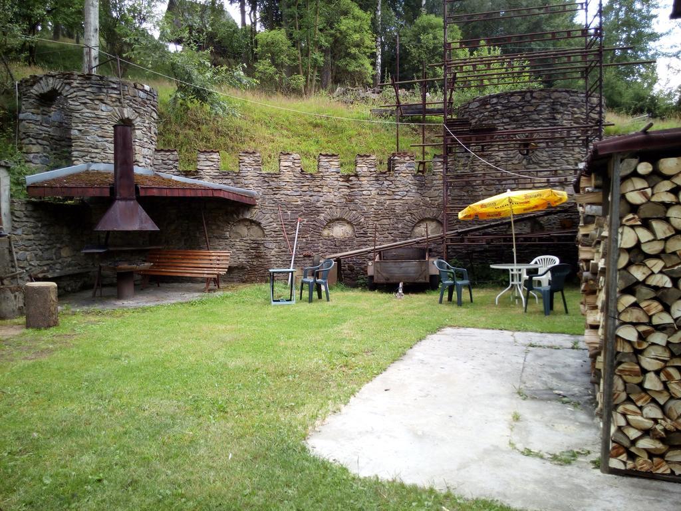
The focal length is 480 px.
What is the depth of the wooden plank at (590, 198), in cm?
422.5
